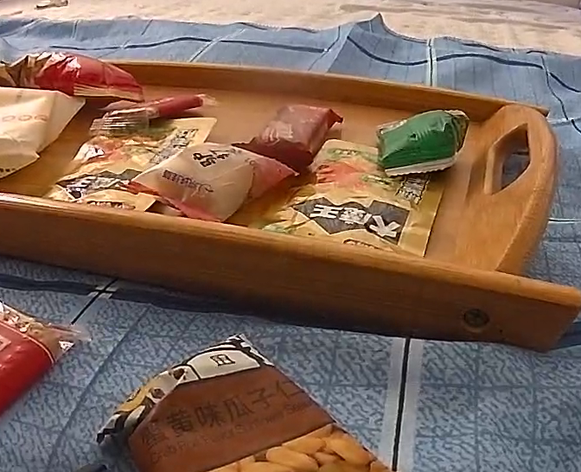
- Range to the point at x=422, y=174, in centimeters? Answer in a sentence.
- The camera is separated from the point at x=422, y=174 by 30.5 centimeters.
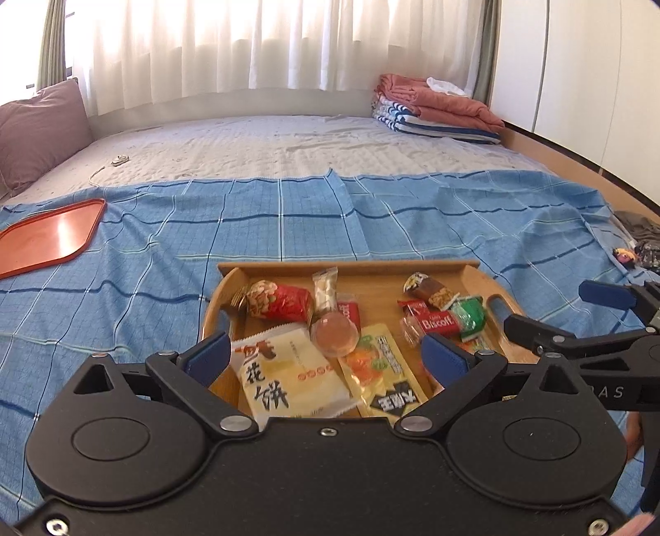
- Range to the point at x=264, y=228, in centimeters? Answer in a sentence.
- The camera is separated from the point at x=264, y=228 by 49.7 centimeters.
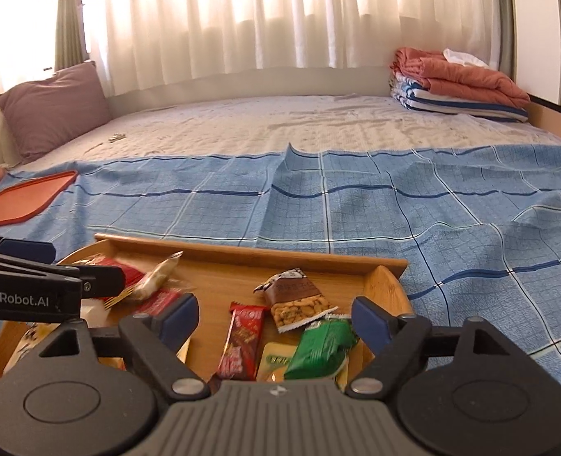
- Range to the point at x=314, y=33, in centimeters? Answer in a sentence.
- The camera is separated from the point at x=314, y=33 by 120.7 centimeters.
